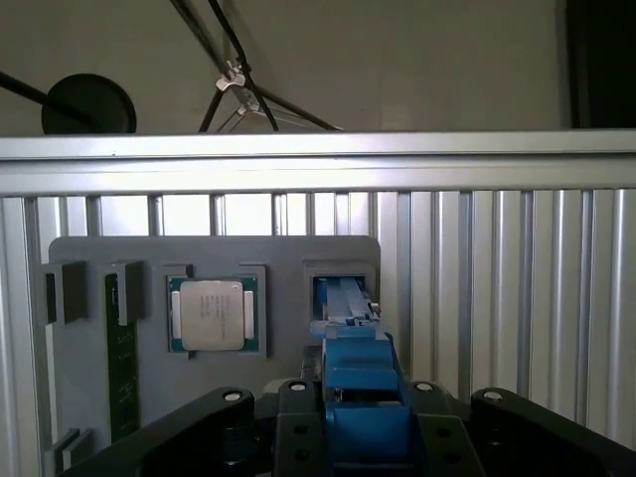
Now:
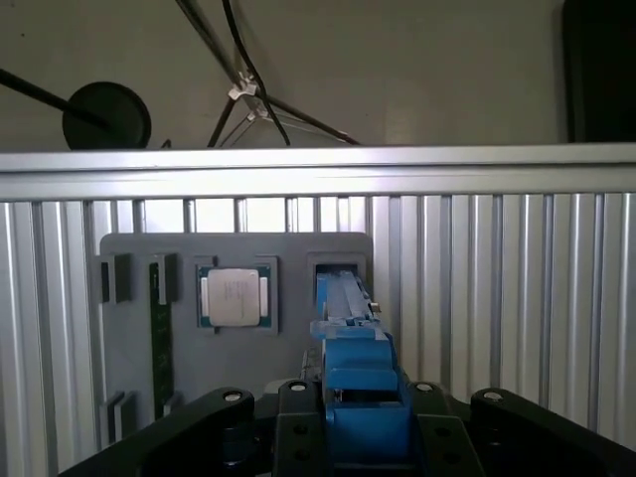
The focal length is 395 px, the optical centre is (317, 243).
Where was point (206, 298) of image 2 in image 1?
[178, 317]
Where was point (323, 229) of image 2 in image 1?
[318, 232]
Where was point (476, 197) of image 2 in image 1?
[501, 192]
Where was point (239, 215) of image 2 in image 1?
[217, 215]
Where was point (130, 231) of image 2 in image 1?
[84, 234]
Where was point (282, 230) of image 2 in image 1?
[269, 233]
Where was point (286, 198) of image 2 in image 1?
[273, 194]
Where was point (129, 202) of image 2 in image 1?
[83, 199]
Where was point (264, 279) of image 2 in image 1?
[250, 293]
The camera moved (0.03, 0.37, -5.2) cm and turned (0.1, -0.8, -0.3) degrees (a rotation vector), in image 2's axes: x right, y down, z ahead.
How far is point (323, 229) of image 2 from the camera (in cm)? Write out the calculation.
Same point in image 1: (318, 232)
Lens distortion: small
Corrected for the turn = (318, 232) rotated by (-0.1, 0.8, 0.3) degrees = (324, 233)
Shift in y = 233 - 229 = 4 px, too small to triangulate
Estimated depth ≈ 30.7 cm
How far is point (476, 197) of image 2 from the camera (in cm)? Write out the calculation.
Same point in image 1: (501, 192)
Lens distortion: small
Corrected for the turn = (501, 192) rotated by (-0.1, 0.8, 0.3) degrees = (508, 193)
Shift in x = 508 - 476 = 32 px
Pixels from centre = 508 - 317 = 191 px
Depth = (focal length · move right - pixels from centre · move ahead) / shift = (395 · 0.03 - 191 · (-5.2)) / 32 = (11.85 - (-993.2)) / 32 = 1005.05 / 32 = 31.4 cm
